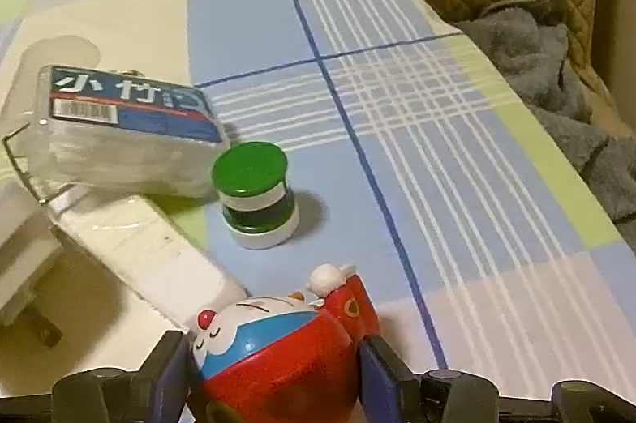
- Is the grey cloth at (x=520, y=35) on the right-hand or left-hand side of the small green-lidded jar in this picture?
(a) left (b) right
- (b) right
- The grey cloth at (x=520, y=35) doesn't move. Which direction in the frame, up or down, does the small green-lidded jar have to travel to reach it?
(a) down (b) up
- (b) up
- Camera-relative depth: does the small green-lidded jar move closer or farther to get to the grey cloth at (x=520, y=35)?
(a) closer (b) farther
- (b) farther
- At a 2 inches opening, is the small green-lidded jar too wide for the gripper fingers?
(a) No (b) Yes
- (a) No
